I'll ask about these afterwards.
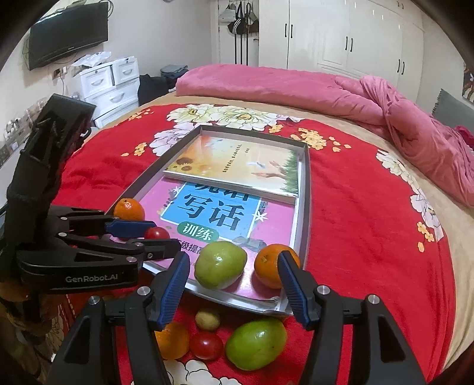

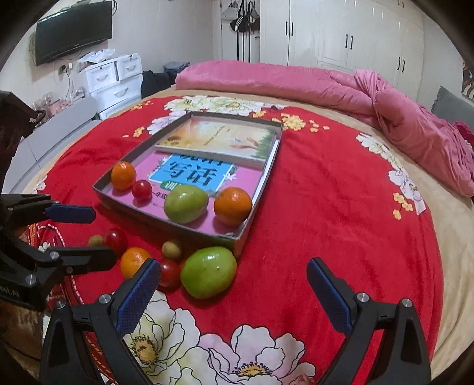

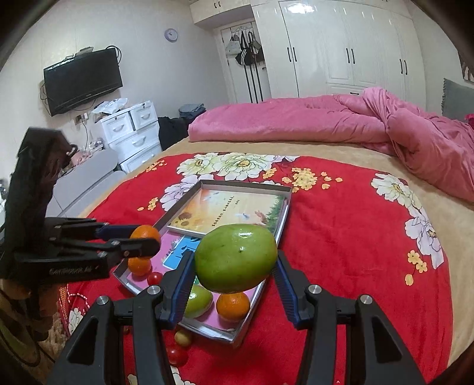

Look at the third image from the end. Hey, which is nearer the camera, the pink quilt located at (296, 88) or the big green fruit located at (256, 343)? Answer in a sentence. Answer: Comparing the pink quilt located at (296, 88) and the big green fruit located at (256, 343), the smaller distance from the camera belongs to the big green fruit.
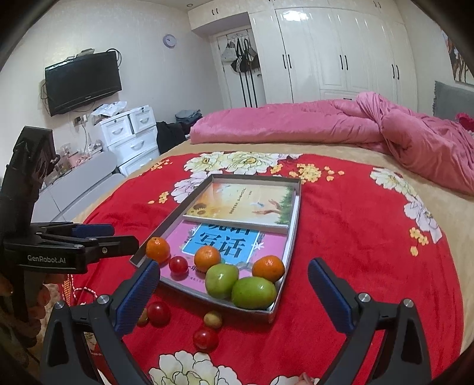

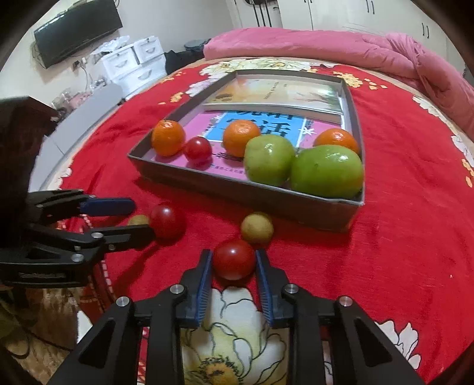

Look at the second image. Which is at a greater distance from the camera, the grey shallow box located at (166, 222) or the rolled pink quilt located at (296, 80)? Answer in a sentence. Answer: Between the grey shallow box located at (166, 222) and the rolled pink quilt located at (296, 80), the more distant from the lens is the rolled pink quilt.
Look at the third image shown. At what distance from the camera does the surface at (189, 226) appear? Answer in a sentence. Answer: The distance between the camera and the surface at (189, 226) comes out to 33.3 cm.
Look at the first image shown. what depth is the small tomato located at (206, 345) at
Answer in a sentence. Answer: Relative to the camera, the small tomato located at (206, 345) sits at a depth of 11.5 cm.
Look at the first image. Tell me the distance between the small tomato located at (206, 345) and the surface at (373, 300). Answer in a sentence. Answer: The surface at (373, 300) lies at a distance from the small tomato located at (206, 345) of about 12.5 cm.
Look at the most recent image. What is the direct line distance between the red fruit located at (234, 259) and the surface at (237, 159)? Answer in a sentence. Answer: The straight-line distance between the red fruit located at (234, 259) and the surface at (237, 159) is 10.5 cm.
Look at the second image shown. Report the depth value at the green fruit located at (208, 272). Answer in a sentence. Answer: The depth of the green fruit located at (208, 272) is 14.1 cm.
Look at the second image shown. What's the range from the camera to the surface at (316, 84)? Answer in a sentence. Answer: Looking through the camera, the surface at (316, 84) is about 54.8 cm away.
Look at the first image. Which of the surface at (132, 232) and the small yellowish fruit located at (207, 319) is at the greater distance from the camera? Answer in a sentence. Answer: Between the surface at (132, 232) and the small yellowish fruit located at (207, 319), the more distant from the lens is the surface at (132, 232).
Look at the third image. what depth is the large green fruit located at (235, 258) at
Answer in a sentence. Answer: Relative to the camera, the large green fruit located at (235, 258) sits at a depth of 9.1 cm.
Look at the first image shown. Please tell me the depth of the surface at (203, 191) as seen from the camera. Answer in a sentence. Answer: The surface at (203, 191) is at a depth of 25.1 cm.
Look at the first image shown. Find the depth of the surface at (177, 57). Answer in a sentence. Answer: The picture puts the surface at (177, 57) at a depth of 179.2 cm.
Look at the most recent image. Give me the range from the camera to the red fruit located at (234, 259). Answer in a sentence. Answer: In camera coordinates, the red fruit located at (234, 259) has a depth of 10.2 cm.
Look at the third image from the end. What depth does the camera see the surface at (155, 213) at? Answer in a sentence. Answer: The surface at (155, 213) lies at roughly 39.5 cm from the camera.
